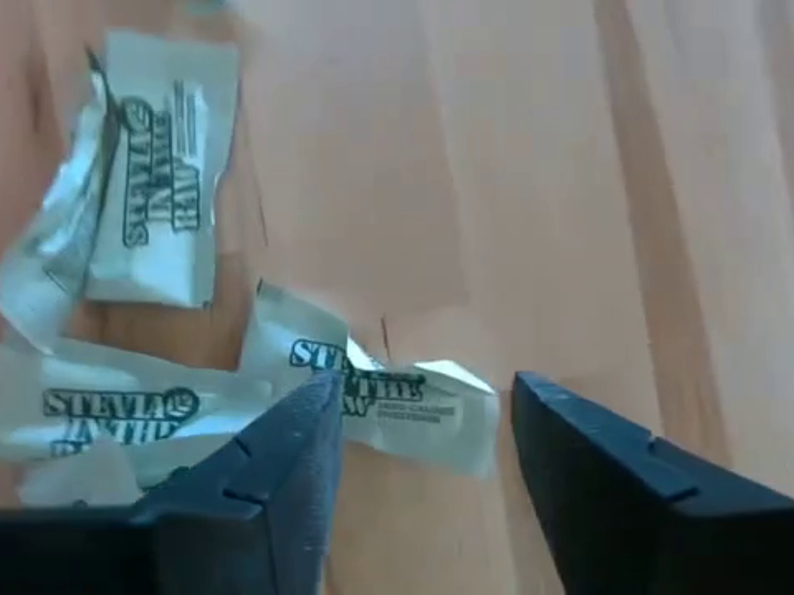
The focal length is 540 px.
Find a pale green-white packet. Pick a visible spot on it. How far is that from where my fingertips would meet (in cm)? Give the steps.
Where the fingertips would meet: at (432, 390), depth ≈ 10.9 cm
Pale green-white packet: at (40, 271), depth ≈ 11.9 cm
Ahead = object depth − fingertip depth = 11.9 − 10.9 = 1.0 cm
Right of the fingertips ≈ -8.7 cm
Down from the fingertips ≈ -2.5 cm
Straight-line distance = √(ahead² + right² + down²) = √(1.0² + (-8.7)² + (-2.5)²) = 9.1 cm
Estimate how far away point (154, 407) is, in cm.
12.3
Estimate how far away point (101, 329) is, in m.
0.127
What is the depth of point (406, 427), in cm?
13.3
